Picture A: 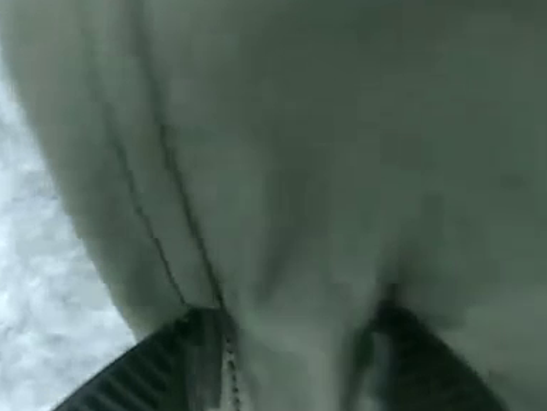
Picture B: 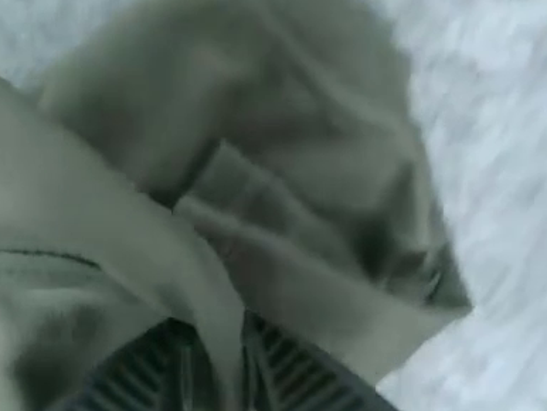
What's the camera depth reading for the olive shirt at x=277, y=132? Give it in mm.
181 millimeters
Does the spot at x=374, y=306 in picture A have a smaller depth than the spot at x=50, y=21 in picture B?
yes
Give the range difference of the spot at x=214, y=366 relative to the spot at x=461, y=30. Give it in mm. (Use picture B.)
-67 millimeters
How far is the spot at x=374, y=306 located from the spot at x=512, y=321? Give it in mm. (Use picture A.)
24 millimeters
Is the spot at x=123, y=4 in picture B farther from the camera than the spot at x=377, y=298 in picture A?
yes
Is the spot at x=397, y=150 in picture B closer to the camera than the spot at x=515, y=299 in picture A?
no
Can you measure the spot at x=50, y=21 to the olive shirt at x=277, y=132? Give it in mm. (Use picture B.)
78 millimeters
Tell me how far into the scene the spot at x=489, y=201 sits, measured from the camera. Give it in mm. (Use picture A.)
109 millimeters
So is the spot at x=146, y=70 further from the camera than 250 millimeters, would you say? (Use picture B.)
no
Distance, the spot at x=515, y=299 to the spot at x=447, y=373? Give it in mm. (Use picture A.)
20 millimeters
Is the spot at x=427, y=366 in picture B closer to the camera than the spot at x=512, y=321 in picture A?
no
